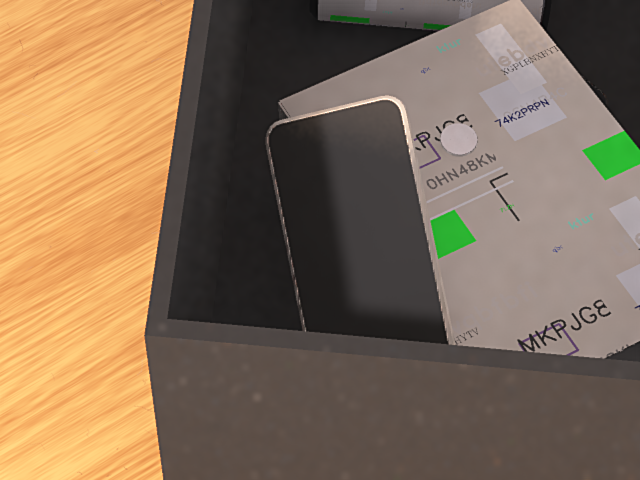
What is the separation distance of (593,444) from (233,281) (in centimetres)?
26.7

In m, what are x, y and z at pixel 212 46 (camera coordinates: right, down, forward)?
(-0.049, -0.088, 0.867)

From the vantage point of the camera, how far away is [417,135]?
38.63 inches

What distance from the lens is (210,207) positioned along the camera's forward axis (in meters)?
0.937

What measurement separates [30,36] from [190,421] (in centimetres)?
34.3

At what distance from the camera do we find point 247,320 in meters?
1.012

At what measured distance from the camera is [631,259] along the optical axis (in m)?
0.935

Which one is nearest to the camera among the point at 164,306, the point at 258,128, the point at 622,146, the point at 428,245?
the point at 164,306

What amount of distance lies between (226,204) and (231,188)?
11mm

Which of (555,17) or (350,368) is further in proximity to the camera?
(555,17)

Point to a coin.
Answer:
(458,139)

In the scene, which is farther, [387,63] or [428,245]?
[387,63]

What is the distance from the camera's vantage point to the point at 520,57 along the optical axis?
1.008 meters

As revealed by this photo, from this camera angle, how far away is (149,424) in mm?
986

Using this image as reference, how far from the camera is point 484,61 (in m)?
1.007

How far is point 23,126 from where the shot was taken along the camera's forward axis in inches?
42.13

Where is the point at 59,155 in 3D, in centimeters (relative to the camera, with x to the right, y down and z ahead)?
(-14.5, -4.7, 106.2)

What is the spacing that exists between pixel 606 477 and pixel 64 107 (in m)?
0.396
